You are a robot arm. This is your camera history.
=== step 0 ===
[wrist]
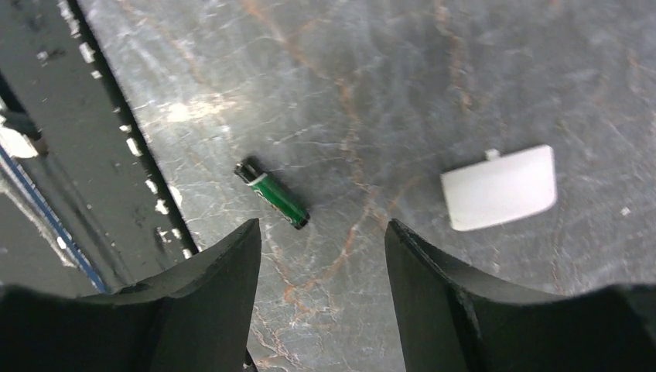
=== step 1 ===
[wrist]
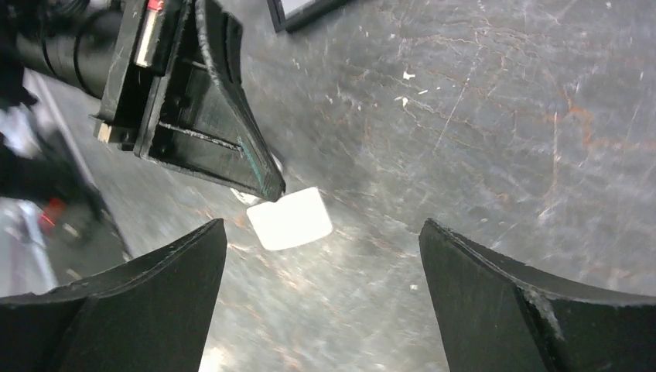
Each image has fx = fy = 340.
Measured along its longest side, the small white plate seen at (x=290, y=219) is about 4.8 cm.
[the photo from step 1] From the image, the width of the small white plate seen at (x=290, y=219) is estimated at 3.2 cm.
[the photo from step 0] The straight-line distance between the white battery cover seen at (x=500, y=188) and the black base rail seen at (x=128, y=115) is 17.2 cm.
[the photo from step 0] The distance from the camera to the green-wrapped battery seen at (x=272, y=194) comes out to 16.1 cm.
